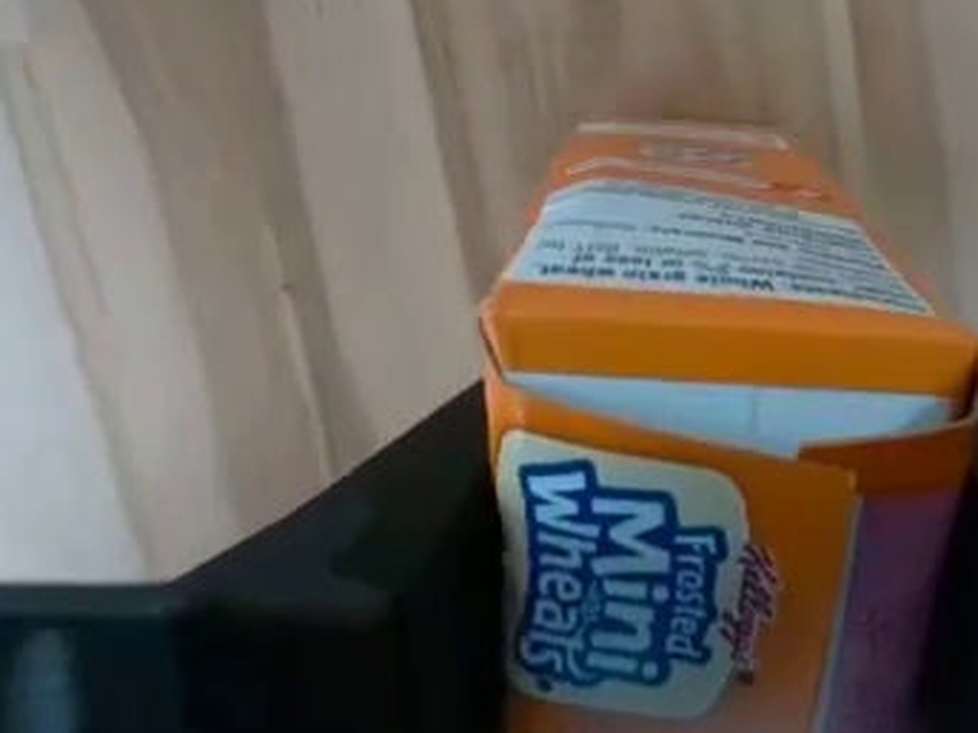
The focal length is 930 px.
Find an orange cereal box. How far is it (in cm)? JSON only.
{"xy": [708, 472], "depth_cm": 7.1}
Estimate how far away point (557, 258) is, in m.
0.081
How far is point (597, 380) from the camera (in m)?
0.071
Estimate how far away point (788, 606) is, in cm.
7.5
